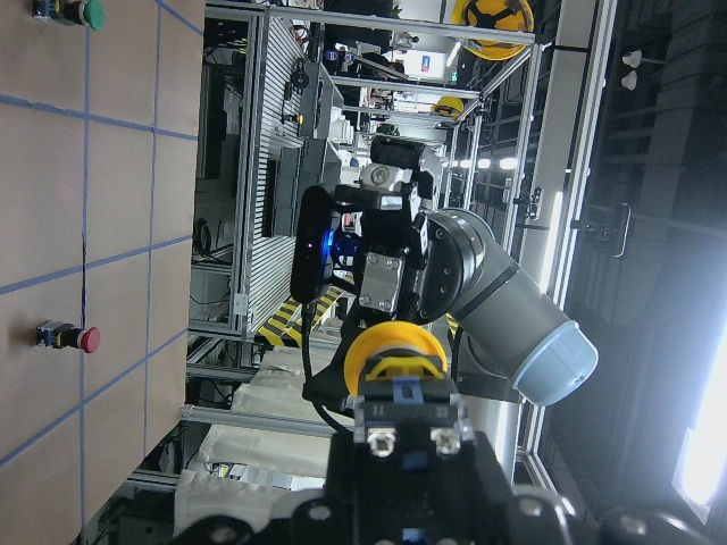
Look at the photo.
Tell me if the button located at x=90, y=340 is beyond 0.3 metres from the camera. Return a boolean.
True
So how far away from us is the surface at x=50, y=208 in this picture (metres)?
~0.752 metres.
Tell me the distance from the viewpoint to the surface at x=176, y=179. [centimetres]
~118.0 centimetres.
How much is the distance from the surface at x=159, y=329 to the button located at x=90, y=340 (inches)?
~17.2 inches.
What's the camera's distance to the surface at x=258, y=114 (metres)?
~1.822 metres.
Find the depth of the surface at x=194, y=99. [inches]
~48.4 inches.
